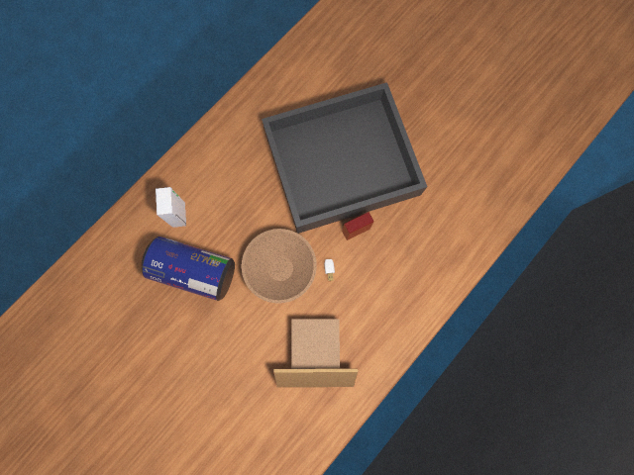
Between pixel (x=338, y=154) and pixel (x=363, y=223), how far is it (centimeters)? approximately 14 cm
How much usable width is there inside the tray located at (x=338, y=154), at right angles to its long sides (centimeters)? approximately 17 cm
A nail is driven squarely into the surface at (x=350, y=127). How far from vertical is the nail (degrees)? approximately 0 deg
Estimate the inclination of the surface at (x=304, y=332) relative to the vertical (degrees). approximately 90 deg
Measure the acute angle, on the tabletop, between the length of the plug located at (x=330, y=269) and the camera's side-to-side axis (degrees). approximately 84 deg
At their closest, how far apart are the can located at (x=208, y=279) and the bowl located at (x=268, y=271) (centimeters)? approximately 1 cm
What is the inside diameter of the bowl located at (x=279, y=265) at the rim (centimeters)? approximately 10 cm
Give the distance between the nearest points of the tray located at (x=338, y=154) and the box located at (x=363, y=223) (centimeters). approximately 1 cm
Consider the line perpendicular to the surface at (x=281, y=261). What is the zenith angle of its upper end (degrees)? approximately 1 deg
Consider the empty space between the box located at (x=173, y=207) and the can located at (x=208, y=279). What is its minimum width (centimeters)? approximately 2 cm
